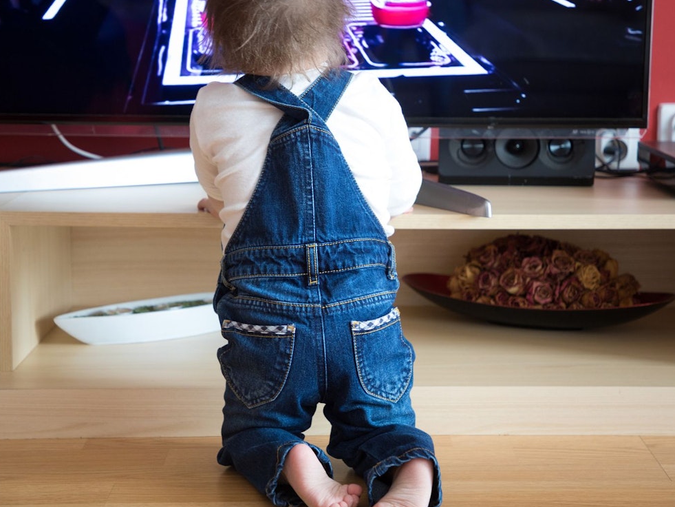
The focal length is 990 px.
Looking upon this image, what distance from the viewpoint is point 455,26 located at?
1756 mm

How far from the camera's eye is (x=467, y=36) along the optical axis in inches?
69.3

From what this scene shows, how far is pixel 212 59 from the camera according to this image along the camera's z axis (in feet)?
4.45

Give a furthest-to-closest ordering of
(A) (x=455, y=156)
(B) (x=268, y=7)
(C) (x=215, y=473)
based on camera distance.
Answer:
(A) (x=455, y=156) > (C) (x=215, y=473) > (B) (x=268, y=7)

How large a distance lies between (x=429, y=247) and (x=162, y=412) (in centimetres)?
71

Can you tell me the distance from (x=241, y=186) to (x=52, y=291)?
743 millimetres

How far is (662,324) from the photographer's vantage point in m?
1.97

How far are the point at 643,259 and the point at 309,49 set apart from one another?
1075 millimetres

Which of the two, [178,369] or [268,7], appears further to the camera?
[178,369]

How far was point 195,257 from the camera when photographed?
2.05 meters

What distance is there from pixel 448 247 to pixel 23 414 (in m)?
0.92

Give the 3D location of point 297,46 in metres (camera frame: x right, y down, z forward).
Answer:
(-0.05, -0.27, 1.28)

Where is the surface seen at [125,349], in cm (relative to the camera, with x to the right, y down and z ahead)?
(-39, 18, 181)

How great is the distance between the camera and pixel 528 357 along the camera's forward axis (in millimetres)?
1760

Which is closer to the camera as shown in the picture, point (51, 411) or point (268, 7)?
point (268, 7)

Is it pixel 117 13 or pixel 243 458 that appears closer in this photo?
pixel 243 458

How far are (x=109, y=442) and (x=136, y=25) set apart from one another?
0.73m

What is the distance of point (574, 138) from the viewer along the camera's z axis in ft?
6.02

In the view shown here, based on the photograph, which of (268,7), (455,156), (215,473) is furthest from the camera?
(455,156)

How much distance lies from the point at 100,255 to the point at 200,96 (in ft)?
2.55

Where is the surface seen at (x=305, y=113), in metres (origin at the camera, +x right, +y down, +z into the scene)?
(-0.04, -0.18, 1.29)

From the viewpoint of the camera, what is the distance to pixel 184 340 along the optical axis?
186 centimetres

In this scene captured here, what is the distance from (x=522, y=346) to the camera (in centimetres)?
181
